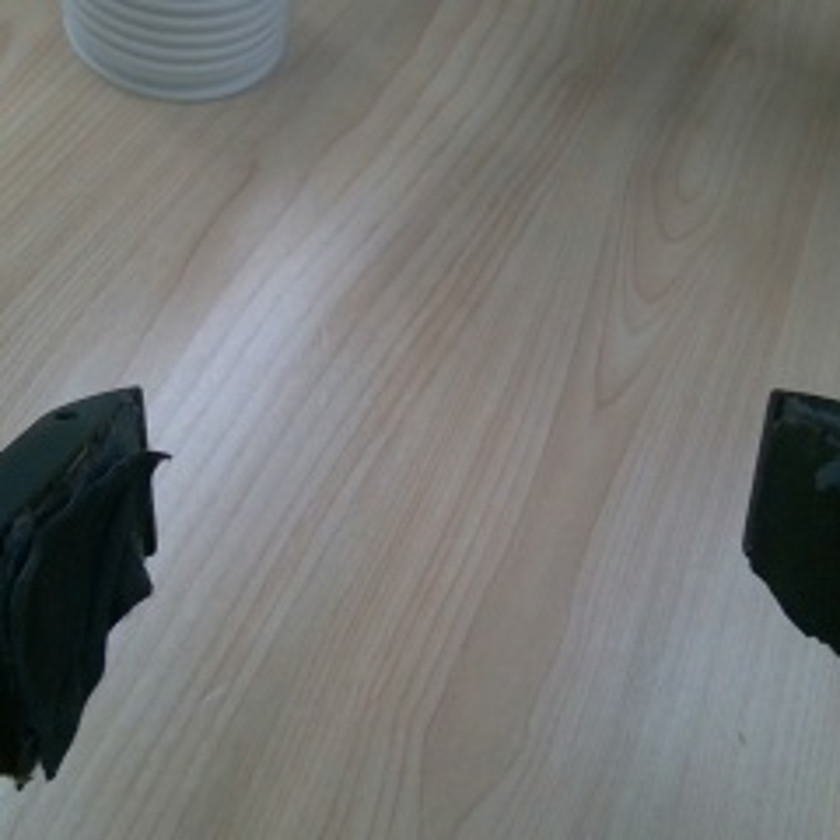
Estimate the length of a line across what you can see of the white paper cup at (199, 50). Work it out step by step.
Actual size ~ 6.4 cm
Edge pixels: (78, 50), (281, 50)
Apparent size = 281 - 78 = 203 px
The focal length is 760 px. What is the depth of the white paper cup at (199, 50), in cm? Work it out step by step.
Depth = focal length * actual size / apparent size = 760 * 6.4 / 203 = 24.0 cm
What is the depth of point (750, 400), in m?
0.23
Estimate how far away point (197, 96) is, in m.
0.24
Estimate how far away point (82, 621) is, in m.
0.08
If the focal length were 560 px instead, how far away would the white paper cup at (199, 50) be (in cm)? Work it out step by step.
Depth = focal length * actual size / apparent size = 560 * 6.4 / 203 = 17.7 cm
